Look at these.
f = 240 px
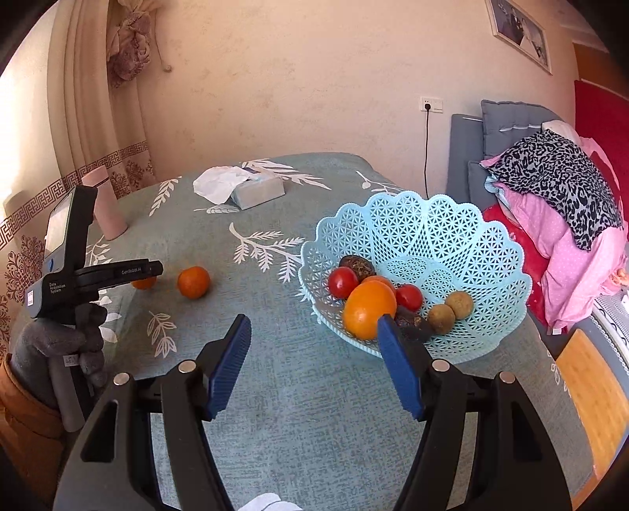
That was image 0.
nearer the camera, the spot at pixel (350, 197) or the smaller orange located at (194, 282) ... The smaller orange located at (194, 282)
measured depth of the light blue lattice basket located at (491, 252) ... 203 mm
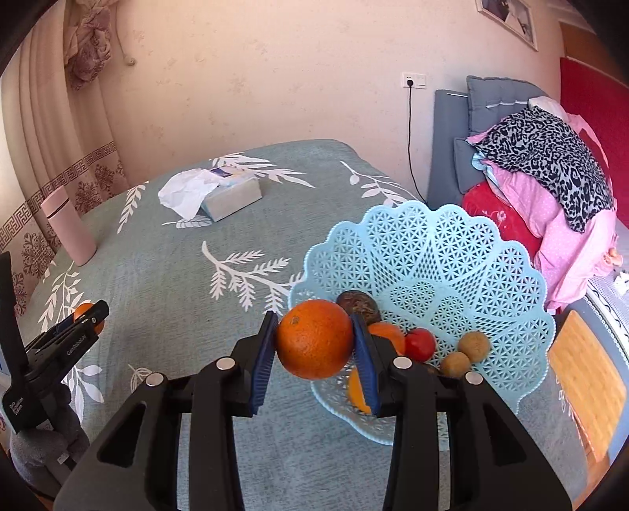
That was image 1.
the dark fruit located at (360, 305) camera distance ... 190 mm
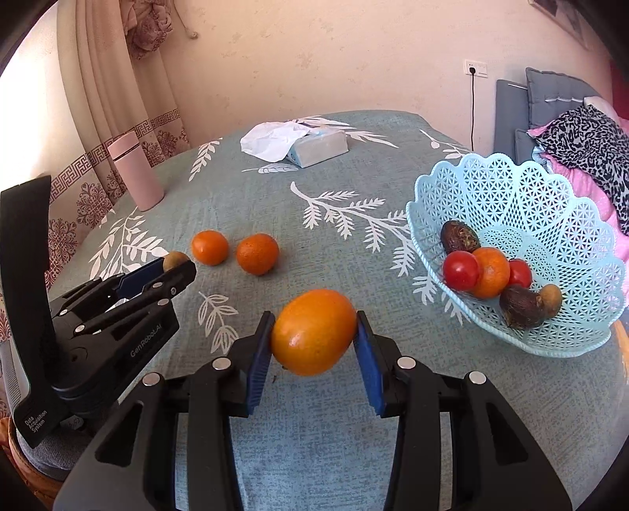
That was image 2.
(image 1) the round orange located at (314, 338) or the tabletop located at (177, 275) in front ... The round orange
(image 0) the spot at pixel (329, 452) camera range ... 121 mm
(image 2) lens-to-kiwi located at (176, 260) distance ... 180 mm
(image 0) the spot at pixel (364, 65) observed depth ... 920 mm
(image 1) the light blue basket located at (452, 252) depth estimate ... 218 mm
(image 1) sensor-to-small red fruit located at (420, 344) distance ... 160 mm
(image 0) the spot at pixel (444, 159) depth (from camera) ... 1292 mm
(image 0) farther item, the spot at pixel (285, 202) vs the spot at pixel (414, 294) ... The spot at pixel (285, 202)
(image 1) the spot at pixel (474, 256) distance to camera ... 202 mm
